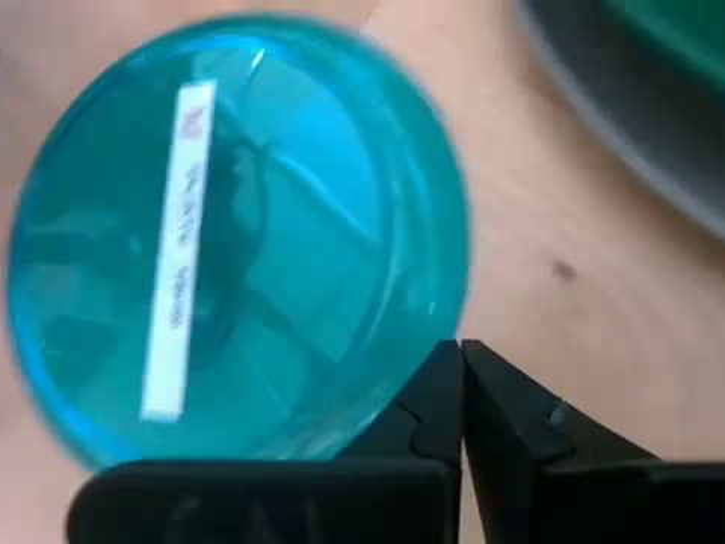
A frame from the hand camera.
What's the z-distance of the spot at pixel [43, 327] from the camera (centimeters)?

approximately 16.8 cm

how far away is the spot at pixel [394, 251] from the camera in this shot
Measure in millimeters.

approximately 131 mm

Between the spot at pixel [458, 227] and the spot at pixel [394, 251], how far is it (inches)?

approximately 0.7 in

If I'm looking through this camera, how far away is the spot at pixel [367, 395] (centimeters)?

approximately 12.7 cm

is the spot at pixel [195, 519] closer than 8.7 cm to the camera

yes

